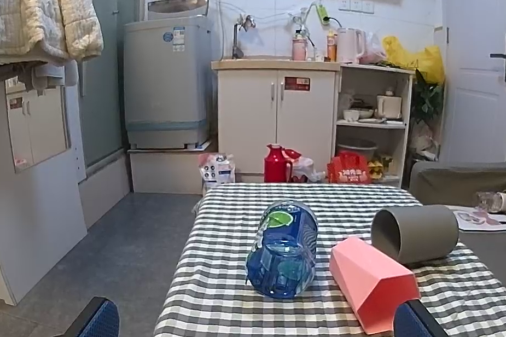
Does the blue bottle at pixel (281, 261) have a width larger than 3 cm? Yes.
